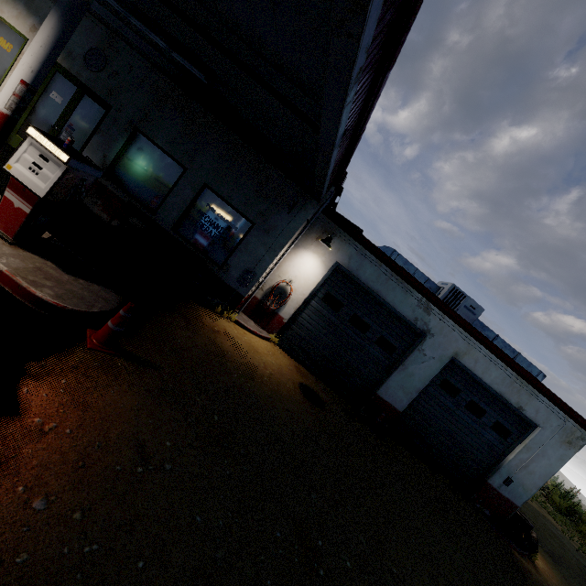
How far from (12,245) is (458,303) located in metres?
11.0

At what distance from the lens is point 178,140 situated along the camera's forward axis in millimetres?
7719

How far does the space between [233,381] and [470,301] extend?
8.22 metres

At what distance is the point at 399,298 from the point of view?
348 inches

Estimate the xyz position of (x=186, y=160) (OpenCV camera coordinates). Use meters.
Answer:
(-2.83, -3.51, 7.77)

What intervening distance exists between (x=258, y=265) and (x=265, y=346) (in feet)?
7.53

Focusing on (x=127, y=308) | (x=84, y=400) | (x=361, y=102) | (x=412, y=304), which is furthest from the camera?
(x=412, y=304)

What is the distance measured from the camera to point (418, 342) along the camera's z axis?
29.8 feet

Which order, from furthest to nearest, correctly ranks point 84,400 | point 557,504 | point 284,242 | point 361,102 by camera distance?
point 557,504
point 284,242
point 361,102
point 84,400

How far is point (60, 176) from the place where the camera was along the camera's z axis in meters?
3.89

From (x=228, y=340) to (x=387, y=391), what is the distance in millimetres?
5362

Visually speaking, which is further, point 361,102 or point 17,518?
point 361,102

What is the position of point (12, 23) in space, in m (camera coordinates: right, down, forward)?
(-7.24, -6.96, 7.56)

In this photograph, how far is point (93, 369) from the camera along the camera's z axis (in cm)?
360

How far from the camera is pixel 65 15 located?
12.7 ft

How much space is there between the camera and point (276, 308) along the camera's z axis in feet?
29.0

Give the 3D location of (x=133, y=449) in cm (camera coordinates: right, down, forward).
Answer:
(-165, 161, 303)

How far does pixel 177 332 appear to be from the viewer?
5.64m

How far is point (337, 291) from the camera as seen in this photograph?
9055 mm

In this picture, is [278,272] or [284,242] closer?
[284,242]

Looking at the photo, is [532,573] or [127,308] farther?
[532,573]

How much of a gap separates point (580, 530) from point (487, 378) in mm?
28693

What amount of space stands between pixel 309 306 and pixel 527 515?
17.7m
